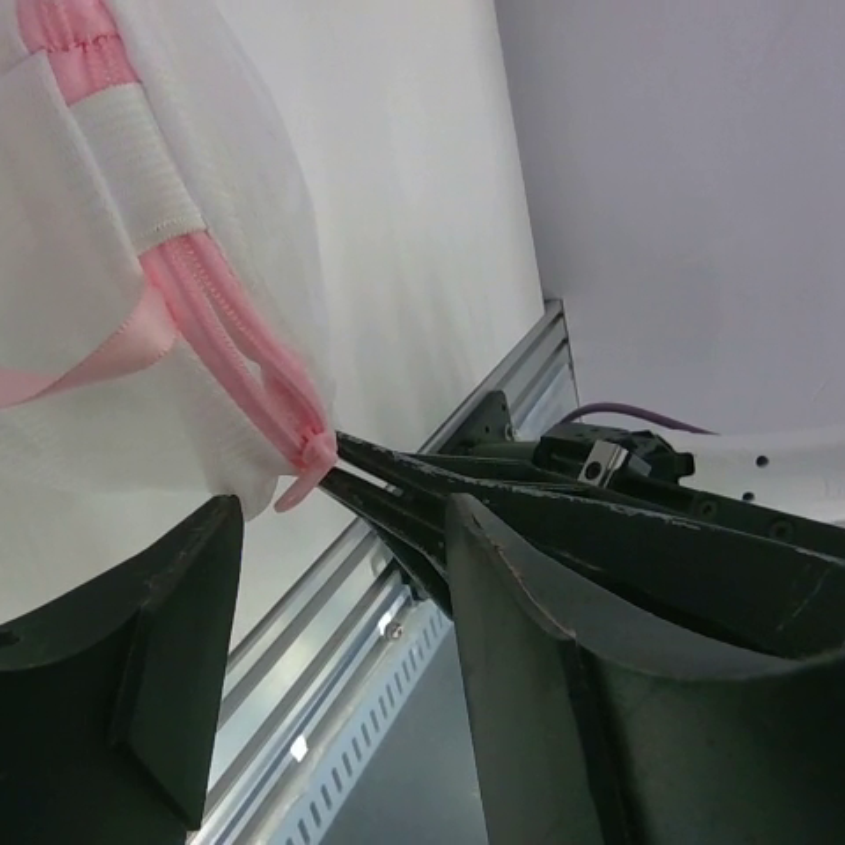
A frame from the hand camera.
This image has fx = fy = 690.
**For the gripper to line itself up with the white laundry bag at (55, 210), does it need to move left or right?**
left

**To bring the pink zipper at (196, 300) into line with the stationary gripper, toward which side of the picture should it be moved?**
right

